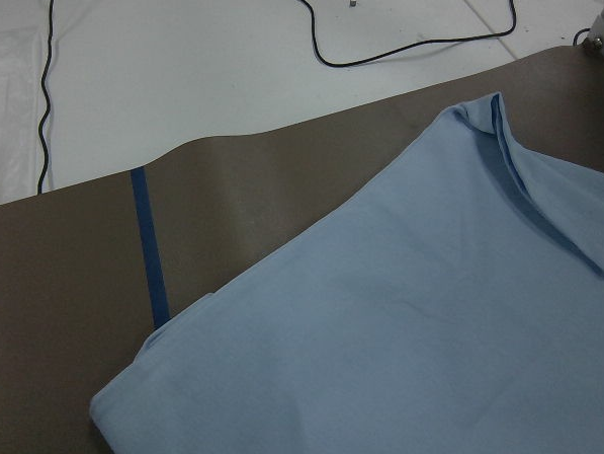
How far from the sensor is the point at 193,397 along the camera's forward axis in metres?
0.254

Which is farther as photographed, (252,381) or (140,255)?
(140,255)

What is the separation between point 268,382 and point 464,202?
170mm

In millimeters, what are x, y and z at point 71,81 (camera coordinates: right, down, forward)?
(-273, -172, 554)

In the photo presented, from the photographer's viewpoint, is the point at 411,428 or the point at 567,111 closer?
the point at 411,428

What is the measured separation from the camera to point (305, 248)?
29.8 centimetres

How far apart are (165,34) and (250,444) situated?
1.699 feet

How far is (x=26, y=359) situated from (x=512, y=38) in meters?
0.577

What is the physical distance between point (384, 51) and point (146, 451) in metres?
0.484

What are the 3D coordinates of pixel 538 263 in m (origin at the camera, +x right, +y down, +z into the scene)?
(0.142, 0.022, 0.285)

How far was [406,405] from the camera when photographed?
24.6cm

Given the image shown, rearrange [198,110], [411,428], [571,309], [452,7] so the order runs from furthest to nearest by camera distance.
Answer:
[452,7], [198,110], [571,309], [411,428]

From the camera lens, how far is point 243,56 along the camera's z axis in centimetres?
56.3

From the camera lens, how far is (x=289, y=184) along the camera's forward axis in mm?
327

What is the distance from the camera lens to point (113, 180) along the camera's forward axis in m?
0.336

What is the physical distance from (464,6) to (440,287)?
0.453m

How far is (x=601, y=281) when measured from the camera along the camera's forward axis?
277 mm

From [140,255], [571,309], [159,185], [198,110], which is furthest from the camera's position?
[198,110]

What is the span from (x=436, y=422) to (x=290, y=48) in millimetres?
460

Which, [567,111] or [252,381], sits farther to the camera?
[567,111]

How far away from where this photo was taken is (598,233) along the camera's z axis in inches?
11.56

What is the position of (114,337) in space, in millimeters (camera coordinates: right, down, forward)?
(-110, 65, 275)

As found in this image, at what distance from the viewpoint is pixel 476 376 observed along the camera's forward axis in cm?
25.2
